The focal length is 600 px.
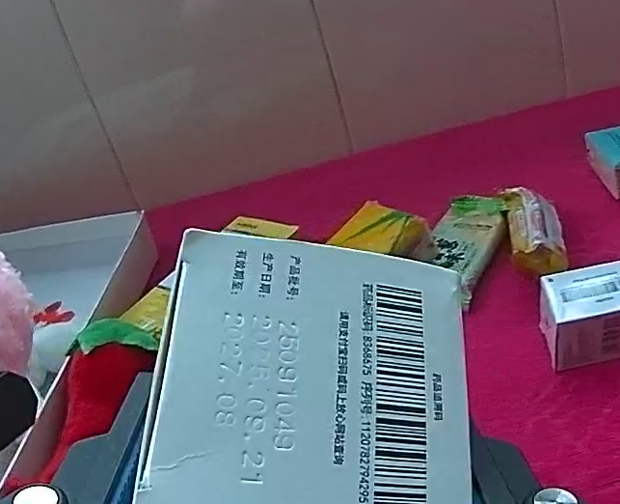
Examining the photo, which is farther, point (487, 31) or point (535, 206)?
point (487, 31)

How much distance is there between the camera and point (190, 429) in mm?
84

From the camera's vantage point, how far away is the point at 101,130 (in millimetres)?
481

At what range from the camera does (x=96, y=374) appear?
0.916ft

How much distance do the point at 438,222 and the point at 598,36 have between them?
0.821ft

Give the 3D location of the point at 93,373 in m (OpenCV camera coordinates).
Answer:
(-0.108, 0.061, 0.279)

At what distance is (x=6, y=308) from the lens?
168mm

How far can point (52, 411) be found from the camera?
27.7 centimetres

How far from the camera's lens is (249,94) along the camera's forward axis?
18.49 inches

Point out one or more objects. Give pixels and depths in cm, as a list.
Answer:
- small red-and-white box (602,315): 23.5 cm
- flat grey medicine box (308,397): 8.9 cm

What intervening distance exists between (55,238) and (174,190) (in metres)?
0.12

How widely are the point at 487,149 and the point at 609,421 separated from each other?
0.870 feet

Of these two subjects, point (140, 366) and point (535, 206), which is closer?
point (140, 366)

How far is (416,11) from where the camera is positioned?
0.44 meters

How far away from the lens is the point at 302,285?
10.0cm

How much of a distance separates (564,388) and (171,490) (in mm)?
217

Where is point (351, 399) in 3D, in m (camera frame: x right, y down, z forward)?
(0.006, 0.023, 0.090)

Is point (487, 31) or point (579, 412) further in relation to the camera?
point (487, 31)
